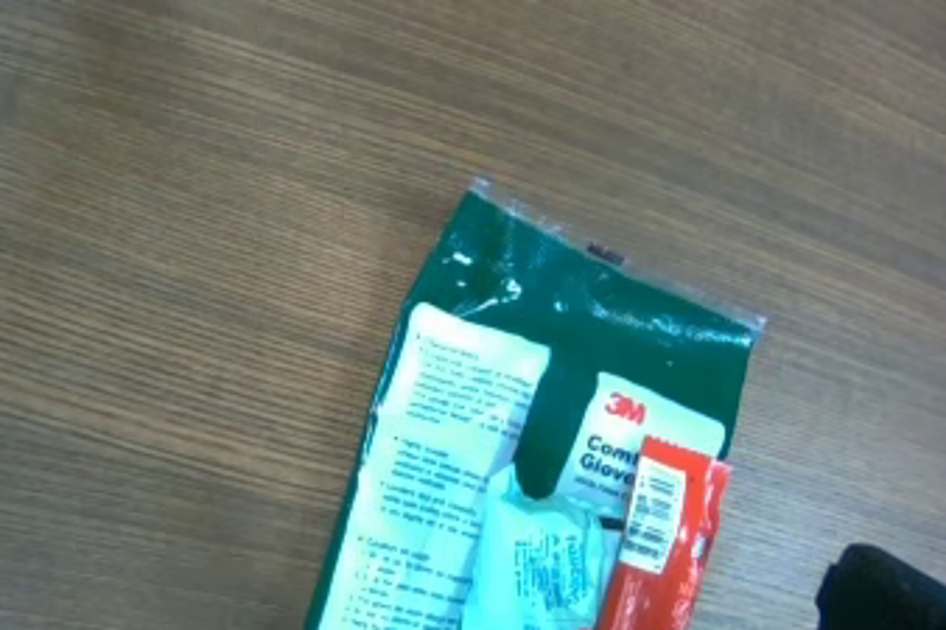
[request] Would it be wrong to say the package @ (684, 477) is in the right half of the picture?
[reply] No.
[request] Which side of the green packet @ (558, 359) do I put my fingers on to slide it closer to the gripper, right or left, in the camera view?
[reply] Right.
[request] If the gripper moves right in the camera's view, relative to the package is it heading away from it or toward it?
[reply] Toward it.
